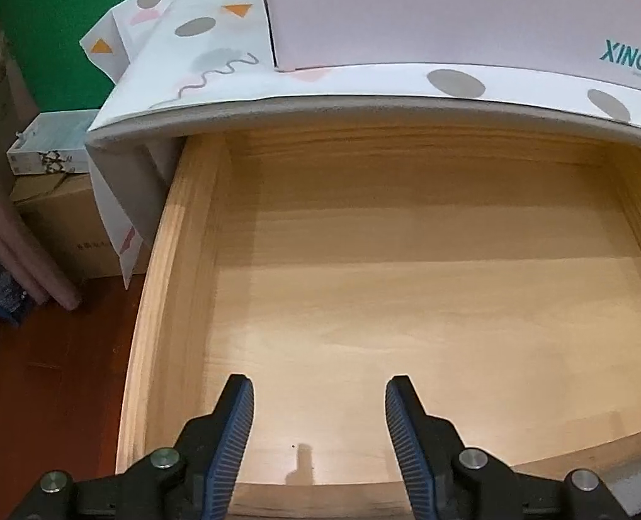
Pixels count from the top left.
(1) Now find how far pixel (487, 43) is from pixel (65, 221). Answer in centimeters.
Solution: 61.8 centimeters
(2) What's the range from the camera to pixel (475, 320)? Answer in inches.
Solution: 10.2 inches
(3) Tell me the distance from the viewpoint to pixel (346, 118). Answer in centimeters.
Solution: 18.3 centimeters
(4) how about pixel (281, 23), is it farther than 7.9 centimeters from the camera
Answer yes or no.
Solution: yes
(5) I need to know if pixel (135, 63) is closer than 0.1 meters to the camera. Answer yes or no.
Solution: no
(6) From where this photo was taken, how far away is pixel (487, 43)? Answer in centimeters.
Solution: 18.3 centimeters
